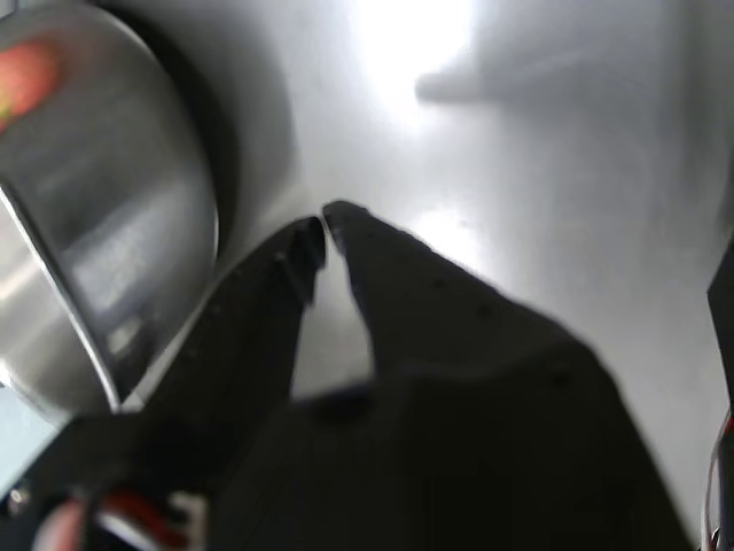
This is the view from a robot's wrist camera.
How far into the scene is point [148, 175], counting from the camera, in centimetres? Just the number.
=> 16
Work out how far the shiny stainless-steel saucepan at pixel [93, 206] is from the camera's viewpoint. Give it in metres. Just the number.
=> 0.13
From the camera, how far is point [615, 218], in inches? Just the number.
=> 6
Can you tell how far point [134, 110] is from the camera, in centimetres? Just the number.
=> 15
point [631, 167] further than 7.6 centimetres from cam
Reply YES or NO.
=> YES.
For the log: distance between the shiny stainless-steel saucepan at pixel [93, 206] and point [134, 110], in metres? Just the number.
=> 0.04
